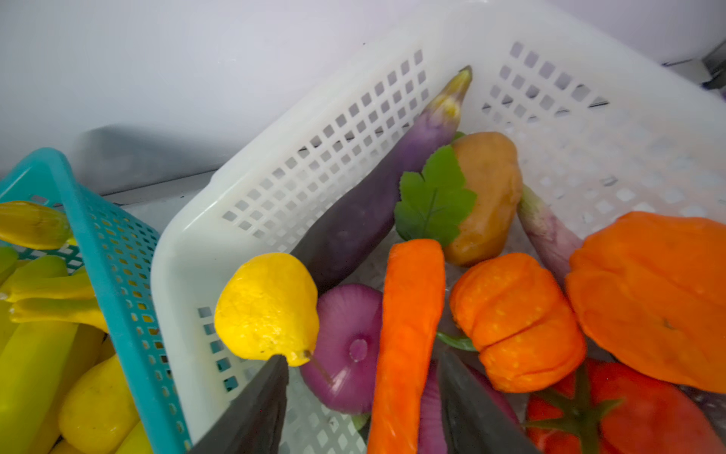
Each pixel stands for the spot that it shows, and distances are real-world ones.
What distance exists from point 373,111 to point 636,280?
6.28 inches

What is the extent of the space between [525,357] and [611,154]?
11.1 cm

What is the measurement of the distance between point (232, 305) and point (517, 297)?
0.147 metres

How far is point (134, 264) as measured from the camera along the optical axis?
18.9cm

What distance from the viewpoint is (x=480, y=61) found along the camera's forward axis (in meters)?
0.168

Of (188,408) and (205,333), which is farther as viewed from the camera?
(205,333)

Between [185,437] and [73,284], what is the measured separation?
0.393ft

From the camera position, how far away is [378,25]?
0.175 metres

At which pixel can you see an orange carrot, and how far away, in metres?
[408,314], 0.144 metres

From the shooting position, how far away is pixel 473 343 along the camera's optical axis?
141 mm

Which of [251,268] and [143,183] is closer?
[251,268]

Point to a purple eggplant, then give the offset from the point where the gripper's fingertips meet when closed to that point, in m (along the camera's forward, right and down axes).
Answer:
(377,188), offset (0.088, 0.015, -0.071)

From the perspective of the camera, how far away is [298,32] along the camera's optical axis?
0.568 ft

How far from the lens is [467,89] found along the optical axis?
174 mm

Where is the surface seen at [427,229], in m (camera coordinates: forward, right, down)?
(0.165, 0.045, 0.006)

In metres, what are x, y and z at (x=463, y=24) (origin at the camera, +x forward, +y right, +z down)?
(0.155, 0.064, -0.111)

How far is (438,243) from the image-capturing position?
0.162m

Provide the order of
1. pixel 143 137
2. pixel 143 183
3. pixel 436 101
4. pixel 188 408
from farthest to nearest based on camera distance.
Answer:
pixel 143 183 > pixel 143 137 > pixel 436 101 > pixel 188 408

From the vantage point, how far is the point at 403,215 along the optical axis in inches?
6.74
